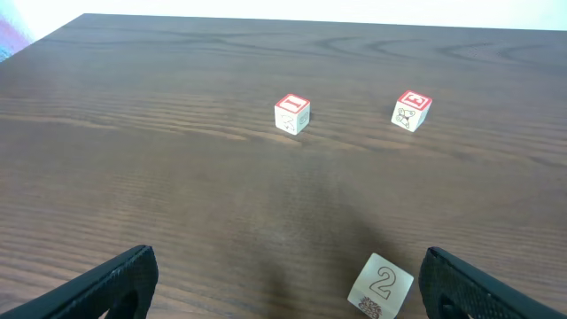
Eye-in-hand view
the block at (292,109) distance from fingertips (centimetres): 23.6
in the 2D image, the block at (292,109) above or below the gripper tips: above
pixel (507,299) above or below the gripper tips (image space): below
